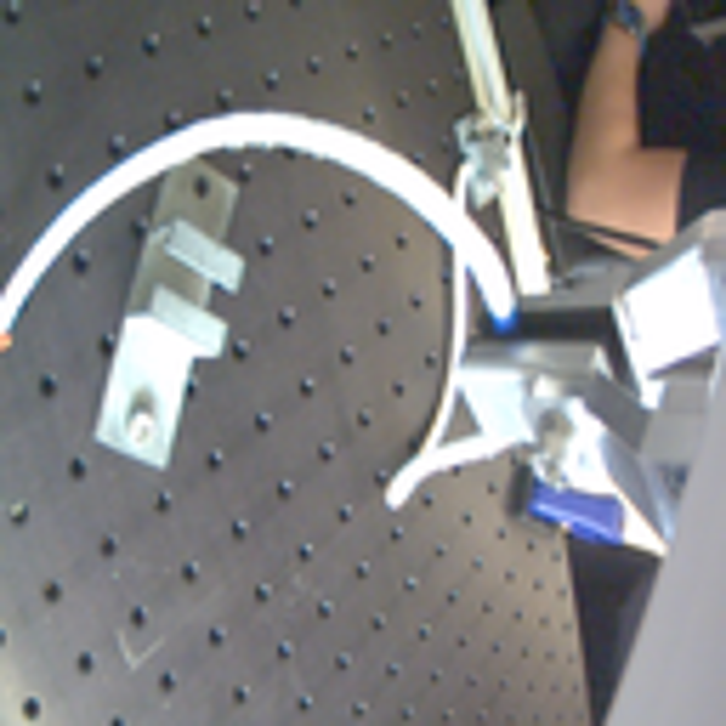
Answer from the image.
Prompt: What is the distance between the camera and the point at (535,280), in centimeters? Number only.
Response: 37.4

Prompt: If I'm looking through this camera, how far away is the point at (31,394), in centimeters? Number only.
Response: 18.6

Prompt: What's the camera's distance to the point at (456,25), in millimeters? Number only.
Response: 325

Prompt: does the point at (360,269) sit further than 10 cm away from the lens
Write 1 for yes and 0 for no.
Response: 1

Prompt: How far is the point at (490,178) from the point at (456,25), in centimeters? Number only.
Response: 7.0

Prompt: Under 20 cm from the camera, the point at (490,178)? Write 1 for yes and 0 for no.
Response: 0

